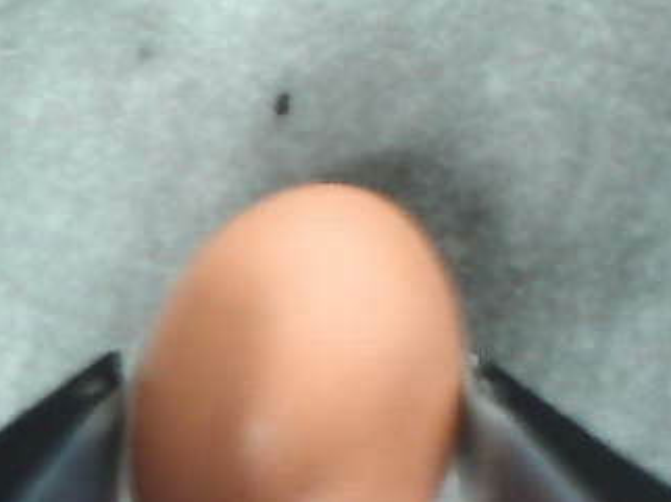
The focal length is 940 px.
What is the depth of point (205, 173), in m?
0.152
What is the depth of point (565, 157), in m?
0.145
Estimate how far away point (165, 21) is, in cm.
15.4
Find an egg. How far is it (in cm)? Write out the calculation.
Position in the image: (299, 390)
Edges: (146, 347), (443, 474)
Size in pixels = √((443 - 146)² + (474 - 347)²) = 323 px
Physical size ≈ 4.0 cm
Depth = focal length · physical size / size in pixels = 940 · 4.0 / 323 = 11.6 cm
